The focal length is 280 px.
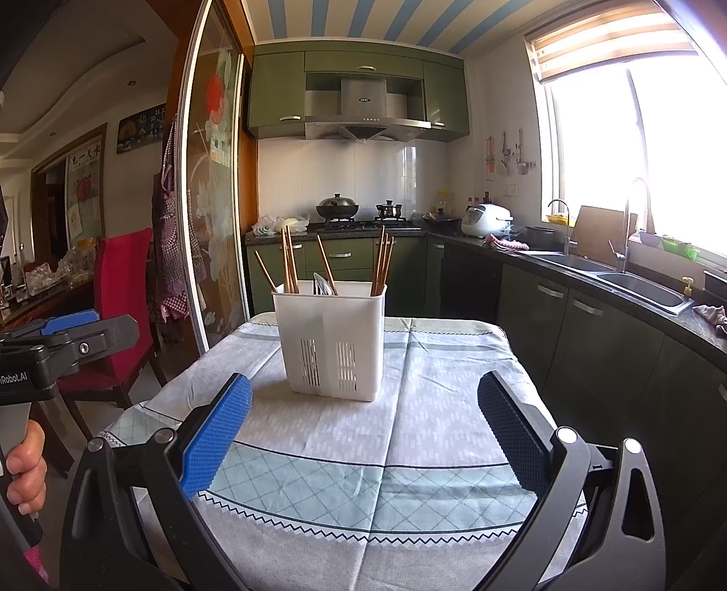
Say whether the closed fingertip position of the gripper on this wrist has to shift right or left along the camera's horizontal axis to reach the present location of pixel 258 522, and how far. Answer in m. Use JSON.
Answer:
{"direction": "left", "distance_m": 0.098}

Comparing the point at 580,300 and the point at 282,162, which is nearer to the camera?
the point at 580,300

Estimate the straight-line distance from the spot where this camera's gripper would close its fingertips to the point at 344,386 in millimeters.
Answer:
258

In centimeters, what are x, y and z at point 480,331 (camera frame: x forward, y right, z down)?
(57.3, 26.3, 6.9)

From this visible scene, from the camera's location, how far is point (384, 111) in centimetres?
182.1

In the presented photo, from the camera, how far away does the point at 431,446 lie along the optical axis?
0.955ft

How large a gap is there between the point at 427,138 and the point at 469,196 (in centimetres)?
67.6

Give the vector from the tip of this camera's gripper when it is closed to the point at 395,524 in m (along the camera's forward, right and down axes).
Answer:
(0.066, 0.031, 0.170)

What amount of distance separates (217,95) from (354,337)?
1.490 meters

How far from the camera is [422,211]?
2.420 m

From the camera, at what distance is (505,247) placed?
46.11 inches

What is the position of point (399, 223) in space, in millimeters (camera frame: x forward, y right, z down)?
(2119, 298, -596)

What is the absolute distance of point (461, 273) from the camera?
1500 mm

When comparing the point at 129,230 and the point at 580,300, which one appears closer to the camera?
the point at 580,300

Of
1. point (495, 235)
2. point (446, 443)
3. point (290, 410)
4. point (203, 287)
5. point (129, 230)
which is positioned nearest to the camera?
point (446, 443)

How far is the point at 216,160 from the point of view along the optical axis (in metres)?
1.178

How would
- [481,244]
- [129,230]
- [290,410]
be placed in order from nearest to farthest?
1. [290,410]
2. [481,244]
3. [129,230]

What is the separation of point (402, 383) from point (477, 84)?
2474mm

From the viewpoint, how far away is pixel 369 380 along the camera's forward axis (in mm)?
362

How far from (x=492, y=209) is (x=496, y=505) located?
1671 mm

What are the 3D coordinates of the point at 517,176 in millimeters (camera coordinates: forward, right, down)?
(1578, 1079, -857)

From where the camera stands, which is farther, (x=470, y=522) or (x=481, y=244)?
(x=481, y=244)

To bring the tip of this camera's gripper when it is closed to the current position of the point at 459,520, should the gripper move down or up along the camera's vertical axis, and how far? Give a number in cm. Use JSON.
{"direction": "down", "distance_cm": 17.0}

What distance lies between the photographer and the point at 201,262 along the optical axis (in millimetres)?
1053

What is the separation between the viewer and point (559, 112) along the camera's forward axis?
1145 millimetres

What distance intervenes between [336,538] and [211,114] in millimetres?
1554

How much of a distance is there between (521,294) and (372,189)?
66.38 inches
